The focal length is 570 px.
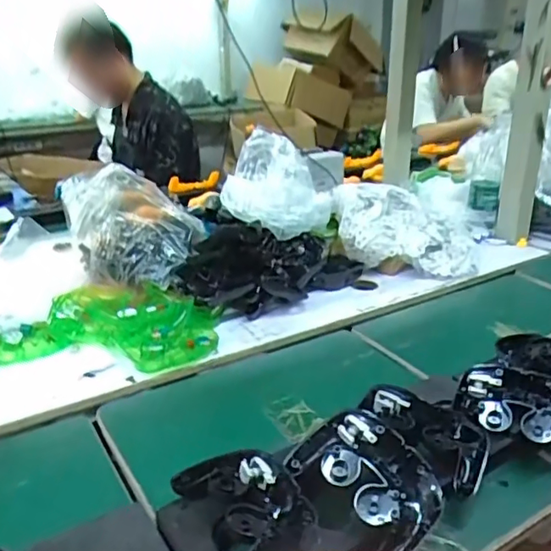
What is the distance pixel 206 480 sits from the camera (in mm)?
512

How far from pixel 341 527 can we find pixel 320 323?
441 mm

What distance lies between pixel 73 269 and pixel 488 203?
90.0 centimetres

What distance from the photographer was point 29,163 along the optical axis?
2.374 meters

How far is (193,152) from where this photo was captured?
1.814 meters

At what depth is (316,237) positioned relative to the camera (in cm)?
107.7

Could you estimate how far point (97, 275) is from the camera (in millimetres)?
991

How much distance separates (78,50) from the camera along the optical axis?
171.2 centimetres

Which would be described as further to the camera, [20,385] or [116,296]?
[116,296]

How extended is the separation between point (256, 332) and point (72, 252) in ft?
1.613

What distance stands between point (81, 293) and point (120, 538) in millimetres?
511

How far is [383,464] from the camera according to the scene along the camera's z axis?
550 mm

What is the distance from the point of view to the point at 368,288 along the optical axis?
3.452 ft

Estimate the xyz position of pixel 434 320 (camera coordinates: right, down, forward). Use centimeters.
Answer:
(26.4, 7.4, 94.6)

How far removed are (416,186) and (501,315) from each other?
0.570 metres

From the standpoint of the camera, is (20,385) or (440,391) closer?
(440,391)

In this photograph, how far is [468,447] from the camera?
61.1 centimetres

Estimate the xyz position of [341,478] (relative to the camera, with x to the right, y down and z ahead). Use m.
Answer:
(0.060, 0.187, 0.524)

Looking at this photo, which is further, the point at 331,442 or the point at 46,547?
the point at 331,442

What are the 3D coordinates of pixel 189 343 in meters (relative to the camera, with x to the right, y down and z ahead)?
(-0.125, 0.099, 0.829)

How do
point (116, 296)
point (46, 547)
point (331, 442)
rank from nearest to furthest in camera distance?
point (46, 547) < point (331, 442) < point (116, 296)

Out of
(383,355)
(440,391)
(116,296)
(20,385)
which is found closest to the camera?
(440,391)

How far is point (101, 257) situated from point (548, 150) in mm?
1003
